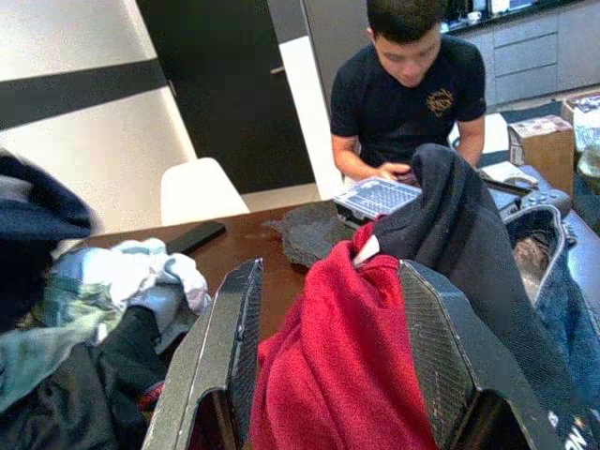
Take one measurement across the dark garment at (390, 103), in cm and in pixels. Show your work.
Real span ≈ 41.8 cm
Edge pixels: (331, 111), (484, 91)
Apparent span = √((484 - 331)² + (111 - 91)²) = 154 px
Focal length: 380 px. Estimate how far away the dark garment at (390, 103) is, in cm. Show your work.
Depth = focal length · real span / apparent span = 380 · 41.8 / 154 = 103.1 cm
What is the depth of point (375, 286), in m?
0.193
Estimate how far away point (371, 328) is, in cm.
17.0
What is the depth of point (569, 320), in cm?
27.9
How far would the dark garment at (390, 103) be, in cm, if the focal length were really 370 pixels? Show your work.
Depth = focal length · real span / apparent span = 370 · 41.8 / 154 = 100.4 cm
